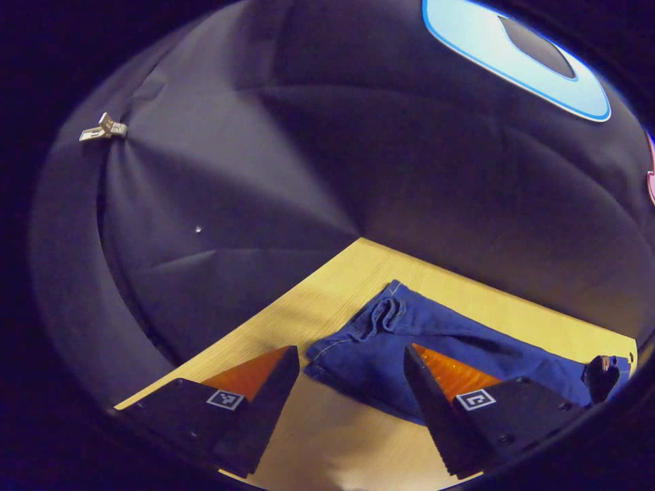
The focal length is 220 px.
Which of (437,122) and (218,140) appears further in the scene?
(218,140)

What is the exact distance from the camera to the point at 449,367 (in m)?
0.09

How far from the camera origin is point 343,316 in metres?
0.29

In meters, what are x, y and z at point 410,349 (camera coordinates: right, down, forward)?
(0.057, 0.084, 0.130)

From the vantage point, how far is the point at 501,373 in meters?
0.15

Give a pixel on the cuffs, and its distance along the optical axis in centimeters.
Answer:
[368, 327], 26.0 centimeters

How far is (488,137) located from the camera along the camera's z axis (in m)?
0.18

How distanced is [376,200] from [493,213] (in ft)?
0.62

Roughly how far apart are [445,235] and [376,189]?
0.466ft

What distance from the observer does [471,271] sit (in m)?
0.34

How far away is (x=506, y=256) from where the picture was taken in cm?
27.3

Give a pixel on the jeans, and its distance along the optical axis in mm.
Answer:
[380, 375], 196 mm

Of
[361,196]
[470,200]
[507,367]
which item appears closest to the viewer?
[507,367]

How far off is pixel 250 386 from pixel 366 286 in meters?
0.28

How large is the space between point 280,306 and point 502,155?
0.40 meters

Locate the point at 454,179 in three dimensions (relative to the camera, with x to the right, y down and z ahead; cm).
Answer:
(16.9, -10.4, 24.9)

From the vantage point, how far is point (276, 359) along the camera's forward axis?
122 millimetres

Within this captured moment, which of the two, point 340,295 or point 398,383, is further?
point 340,295

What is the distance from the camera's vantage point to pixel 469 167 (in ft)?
0.73
